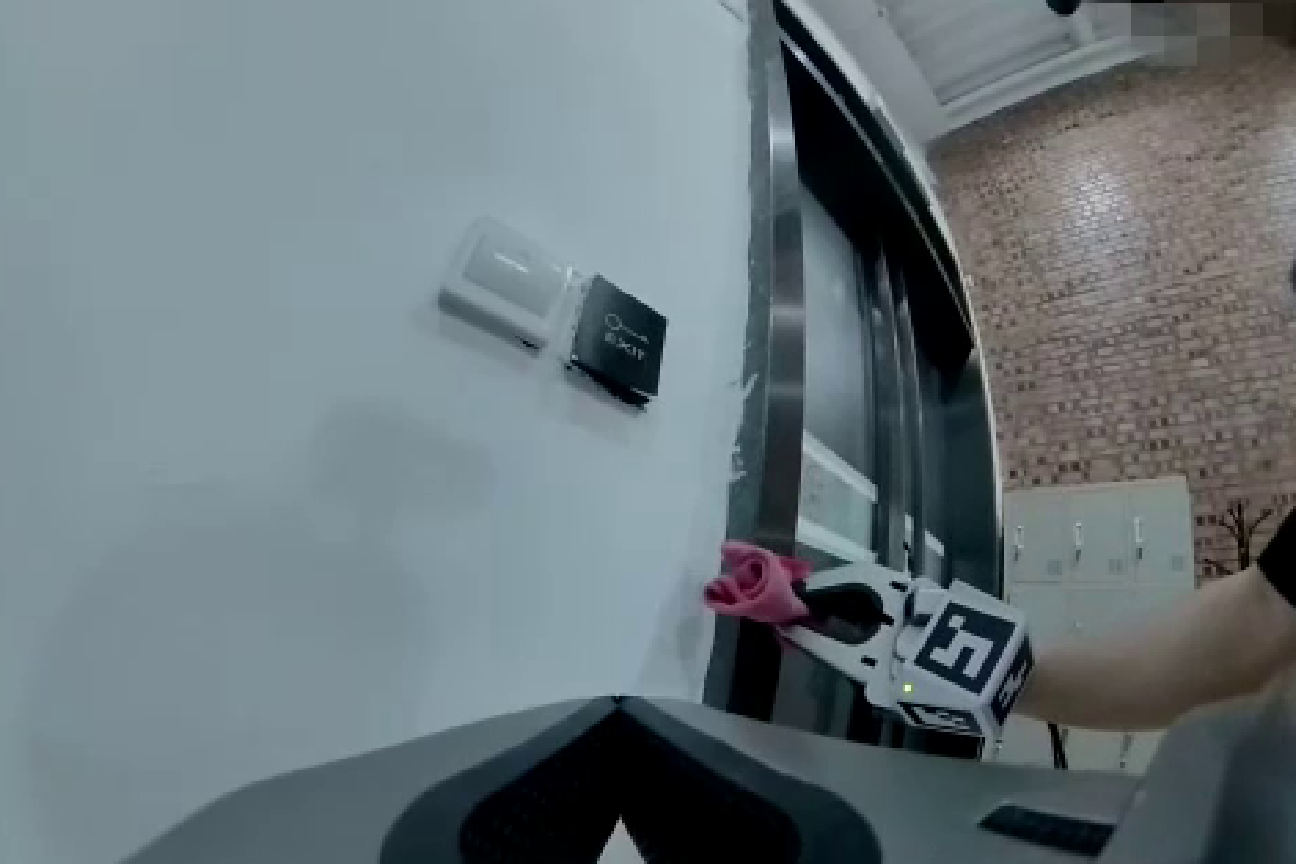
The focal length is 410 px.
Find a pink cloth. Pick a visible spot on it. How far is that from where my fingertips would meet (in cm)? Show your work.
Where the fingertips would meet: pixel (650, 661), depth ≈ 11.0 cm
Pink cloth: pixel (752, 590), depth ≈ 31.6 cm
Ahead = object depth - fingertip depth = 31.6 - 11.0 = 20.6 cm
Right of the fingertips ≈ 9.6 cm
Down from the fingertips ≈ 4.2 cm
Distance = √(ahead² + right² + down²) = √(20.6² + 9.6² + 4.2²) = 23.1 cm
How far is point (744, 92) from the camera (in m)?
0.611
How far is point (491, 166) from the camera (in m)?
0.291
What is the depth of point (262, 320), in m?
0.192
